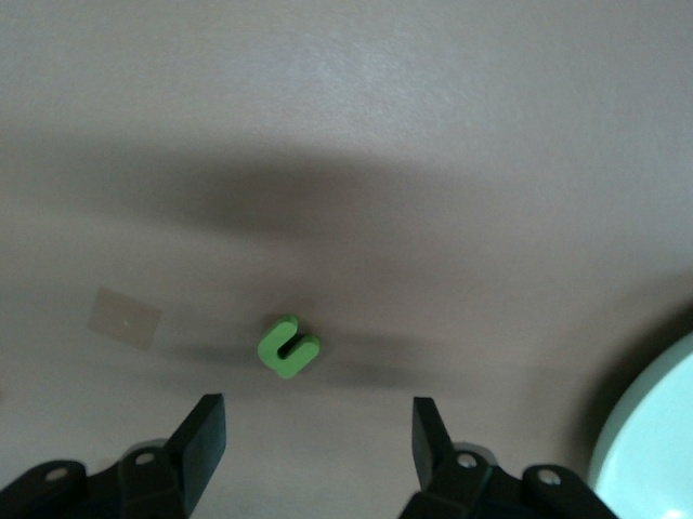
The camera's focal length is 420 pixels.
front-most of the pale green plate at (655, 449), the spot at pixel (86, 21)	spot at pixel (86, 21)
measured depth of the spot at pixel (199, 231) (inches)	7
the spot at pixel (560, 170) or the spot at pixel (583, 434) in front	spot at pixel (560, 170)
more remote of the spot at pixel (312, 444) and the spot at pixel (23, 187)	spot at pixel (312, 444)
